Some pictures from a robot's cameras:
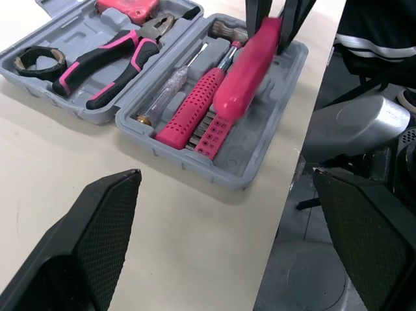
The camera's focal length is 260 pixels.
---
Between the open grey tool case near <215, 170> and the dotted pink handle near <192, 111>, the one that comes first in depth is the open grey tool case.
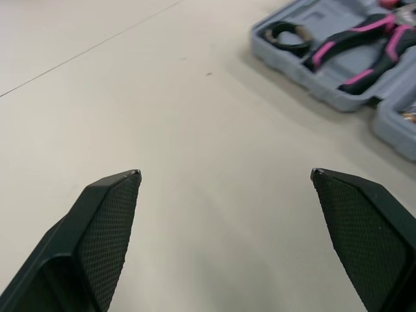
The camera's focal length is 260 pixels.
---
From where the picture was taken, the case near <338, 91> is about 19 cm away.
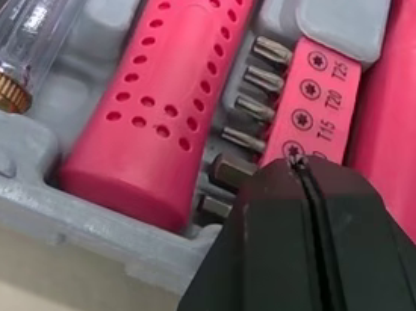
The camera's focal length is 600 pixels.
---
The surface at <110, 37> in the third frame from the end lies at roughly 26 cm from the camera.
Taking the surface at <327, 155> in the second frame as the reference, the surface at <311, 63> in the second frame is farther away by 3 cm.
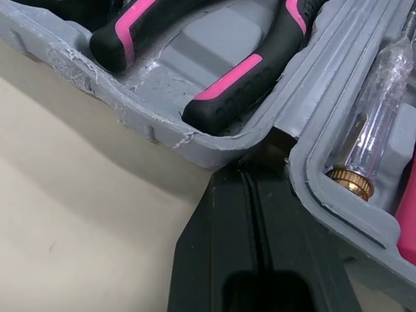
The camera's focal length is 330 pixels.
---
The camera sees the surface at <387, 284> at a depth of 8 cm.
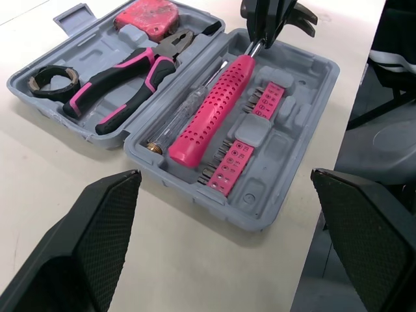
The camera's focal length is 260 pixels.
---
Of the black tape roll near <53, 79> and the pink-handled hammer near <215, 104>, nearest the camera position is the pink-handled hammer.
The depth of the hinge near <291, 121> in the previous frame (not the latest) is 9 cm.
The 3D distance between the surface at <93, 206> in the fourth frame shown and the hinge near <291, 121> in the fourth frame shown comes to 6 cm.
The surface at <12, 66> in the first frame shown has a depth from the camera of 22 cm.
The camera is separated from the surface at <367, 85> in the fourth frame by 11 cm.
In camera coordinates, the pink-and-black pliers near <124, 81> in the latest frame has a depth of 24 cm.
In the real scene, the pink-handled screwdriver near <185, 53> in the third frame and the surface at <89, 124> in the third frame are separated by 2 cm, point to point.
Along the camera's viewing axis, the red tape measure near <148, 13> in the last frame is 28 cm out.
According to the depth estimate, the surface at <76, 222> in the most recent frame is 6 cm from the camera.
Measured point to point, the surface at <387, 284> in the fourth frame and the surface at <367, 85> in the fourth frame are 7 cm apart.
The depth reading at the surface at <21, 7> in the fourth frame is 10 cm.
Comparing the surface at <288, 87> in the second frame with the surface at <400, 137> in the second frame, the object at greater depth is the surface at <288, 87> in the second frame.
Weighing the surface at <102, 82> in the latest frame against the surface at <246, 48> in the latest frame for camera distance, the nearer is the surface at <102, 82> in the latest frame.
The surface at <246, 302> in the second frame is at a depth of 13 cm.
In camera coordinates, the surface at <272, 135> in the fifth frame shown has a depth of 21 cm.
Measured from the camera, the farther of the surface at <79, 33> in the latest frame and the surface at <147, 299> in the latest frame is the surface at <79, 33> in the latest frame.
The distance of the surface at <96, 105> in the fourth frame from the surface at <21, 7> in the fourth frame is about 4 cm.
